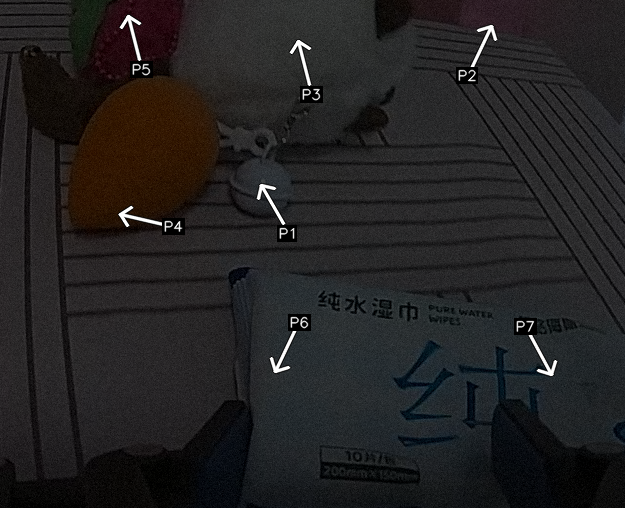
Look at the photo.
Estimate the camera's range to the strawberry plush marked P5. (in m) roughly 0.232 metres
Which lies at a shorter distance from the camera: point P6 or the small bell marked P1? point P6
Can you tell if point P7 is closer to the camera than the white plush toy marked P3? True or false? true
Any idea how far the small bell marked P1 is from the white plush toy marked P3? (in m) roughly 0.047 metres
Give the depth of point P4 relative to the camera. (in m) roughly 0.209 metres
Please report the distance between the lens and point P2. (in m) roughly 0.673 metres
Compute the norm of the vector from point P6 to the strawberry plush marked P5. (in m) roughly 0.137 metres
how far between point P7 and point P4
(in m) roughly 0.130 metres
